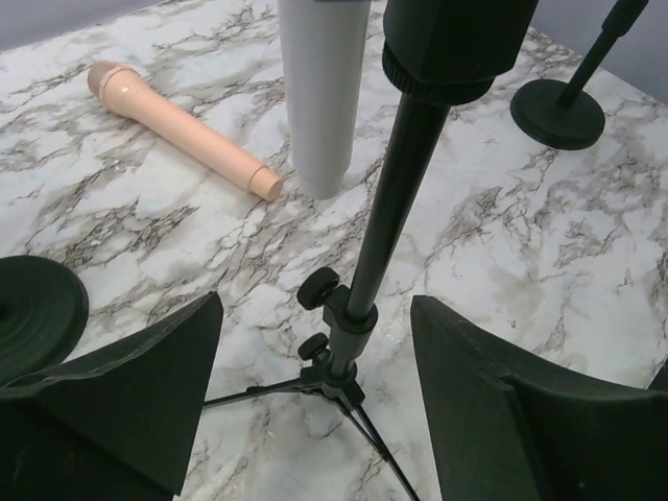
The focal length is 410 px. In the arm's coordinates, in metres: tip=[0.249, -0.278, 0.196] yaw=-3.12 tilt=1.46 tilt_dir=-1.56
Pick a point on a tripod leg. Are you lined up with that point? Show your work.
Tripod leg: pixel (288, 386)
Where the gripper would land if lowered straight down: (307, 414)
Error right in the image ≈ -0.014 m
Error up in the image ≈ 0.012 m
Image right, in the arm's axes = (cos(yaw), sin(yaw)) = (cos(-3.12), sin(-3.12)) = (-1.000, -0.022)
Image up, in the arm's axes = (-sin(yaw), cos(yaw)) = (0.022, -1.000)
Move = error right × image right + error up × image up = -0.014 × (-1.000, -0.022) + 0.012 × (0.022, -1.000) = (0.014, -0.012) m
Target = tip + move = (0.249, -0.278) + (0.014, -0.012) = (0.263, -0.290) m
Distance to move = √(0.014² + (-0.012)²) = 0.018 m
Lined up (within 0.02 m)? 0.018 < 0.02, so yes
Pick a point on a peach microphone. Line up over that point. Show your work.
Peach microphone: pixel (115, 82)
Where the gripper would land if lowered straight down: (307, 414)
Error right in the image ≈ -0.201 m
Error up in the image ≈ 0.294 m
Image right, in the arm's axes = (cos(yaw), sin(yaw)) = (cos(-3.12), sin(-3.12)) = (-1.000, -0.022)
Image up, in the arm's axes = (-sin(yaw), cos(yaw)) = (0.022, -1.000)
Move = error right × image right + error up × image up = -0.201 × (-1.000, -0.022) + 0.294 × (0.022, -1.000) = (0.207, -0.290) m
Target = tip + move = (0.249, -0.278) + (0.207, -0.290) = (0.456, -0.568) m
Distance to move = √(0.207² + (-0.290)²) = 0.356 m
Lined up already (within 0.02 m)? 0.356 ≥ 0.02, so no
